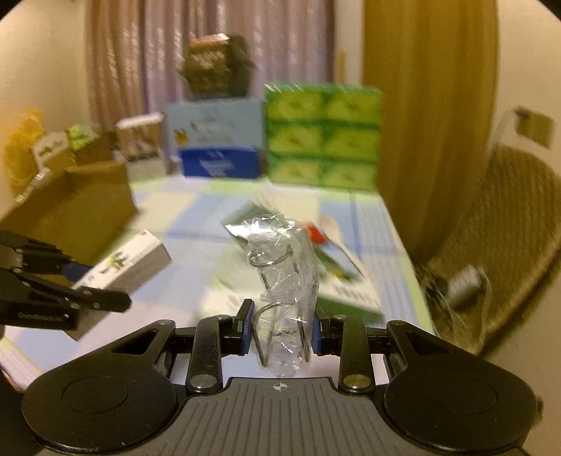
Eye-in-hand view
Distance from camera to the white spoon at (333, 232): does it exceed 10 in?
yep

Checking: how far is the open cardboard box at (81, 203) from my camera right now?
13.9 in

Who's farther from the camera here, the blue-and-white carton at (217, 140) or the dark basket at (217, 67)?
the blue-and-white carton

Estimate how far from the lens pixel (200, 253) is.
16.9 in

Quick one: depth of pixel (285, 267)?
4.9 in

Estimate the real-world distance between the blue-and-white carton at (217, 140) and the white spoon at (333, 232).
15.3 in

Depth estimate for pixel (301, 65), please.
50.8 in

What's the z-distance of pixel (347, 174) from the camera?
23.5 in

